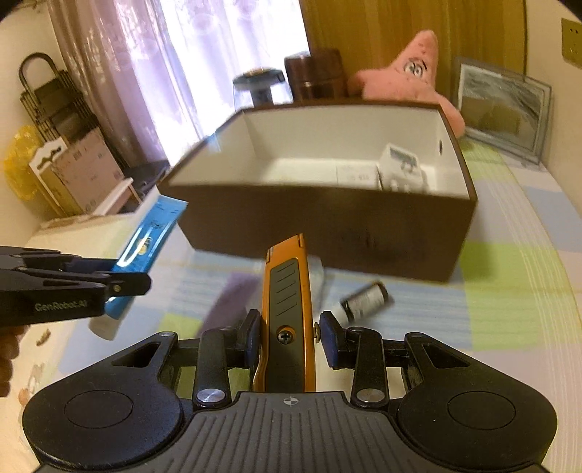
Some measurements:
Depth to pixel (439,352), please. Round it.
~3in.
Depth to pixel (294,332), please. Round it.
~5in.
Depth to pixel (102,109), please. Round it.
~58in.
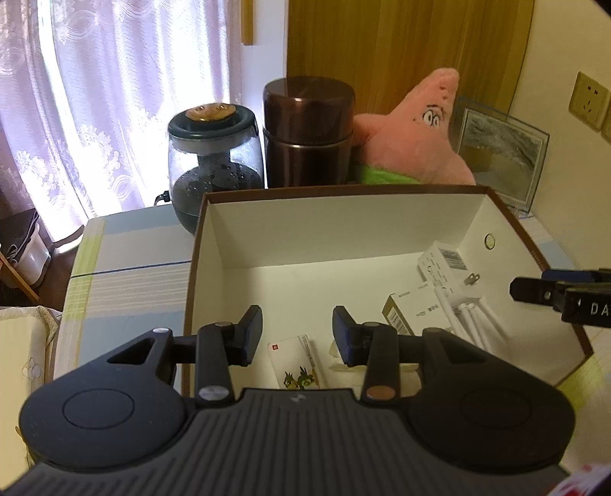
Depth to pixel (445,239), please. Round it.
~14in.
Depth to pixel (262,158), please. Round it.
~14in.
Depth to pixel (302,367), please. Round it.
~9in.
